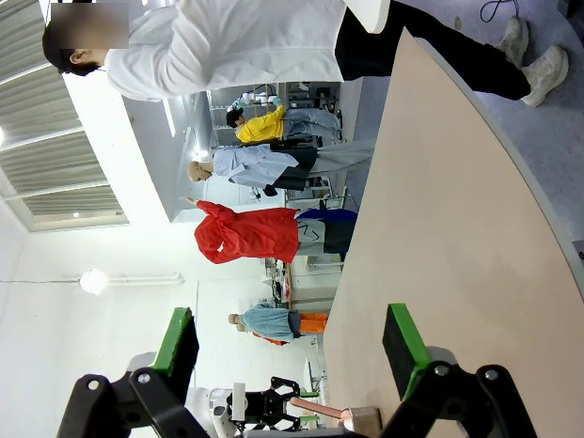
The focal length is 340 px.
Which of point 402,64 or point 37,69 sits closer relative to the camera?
point 402,64

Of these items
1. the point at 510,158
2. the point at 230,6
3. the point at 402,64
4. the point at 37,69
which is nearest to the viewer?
the point at 510,158

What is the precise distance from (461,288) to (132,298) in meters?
5.15

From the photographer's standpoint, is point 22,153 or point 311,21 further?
point 22,153

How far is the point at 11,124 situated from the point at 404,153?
14.551 feet

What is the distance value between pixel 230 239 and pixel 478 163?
2.51 m

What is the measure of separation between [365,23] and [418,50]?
0.25 metres

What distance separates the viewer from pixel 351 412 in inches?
22.06

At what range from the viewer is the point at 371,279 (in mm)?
611

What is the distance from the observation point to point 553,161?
3.054 feet

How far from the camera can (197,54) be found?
789mm

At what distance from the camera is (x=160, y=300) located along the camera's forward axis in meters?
4.75

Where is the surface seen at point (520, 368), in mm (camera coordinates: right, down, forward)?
(175, 114, 202)

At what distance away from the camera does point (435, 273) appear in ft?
1.17

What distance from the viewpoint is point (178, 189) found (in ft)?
15.20

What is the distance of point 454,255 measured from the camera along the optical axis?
31.4 centimetres

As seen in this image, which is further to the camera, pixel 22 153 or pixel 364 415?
pixel 22 153

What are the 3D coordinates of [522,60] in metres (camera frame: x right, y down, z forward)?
(0.870, -0.606, 0.982)

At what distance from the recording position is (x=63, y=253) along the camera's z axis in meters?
4.39

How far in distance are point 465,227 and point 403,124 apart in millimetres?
181

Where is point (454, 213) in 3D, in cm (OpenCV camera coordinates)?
(16.0, -0.6, 31.0)

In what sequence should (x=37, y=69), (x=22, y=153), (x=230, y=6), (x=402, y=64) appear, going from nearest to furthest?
1. (x=402, y=64)
2. (x=230, y=6)
3. (x=37, y=69)
4. (x=22, y=153)

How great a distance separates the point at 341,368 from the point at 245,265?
481.1 cm
